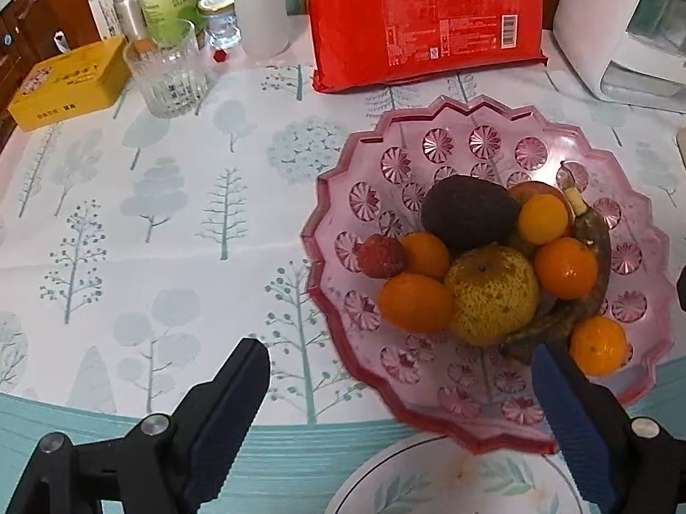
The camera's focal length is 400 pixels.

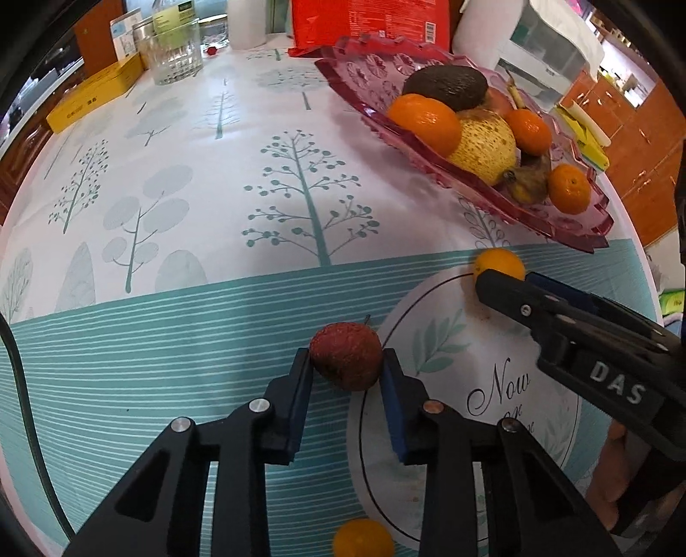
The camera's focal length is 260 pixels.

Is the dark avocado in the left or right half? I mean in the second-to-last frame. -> Right
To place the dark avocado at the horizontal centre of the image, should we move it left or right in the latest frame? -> Left
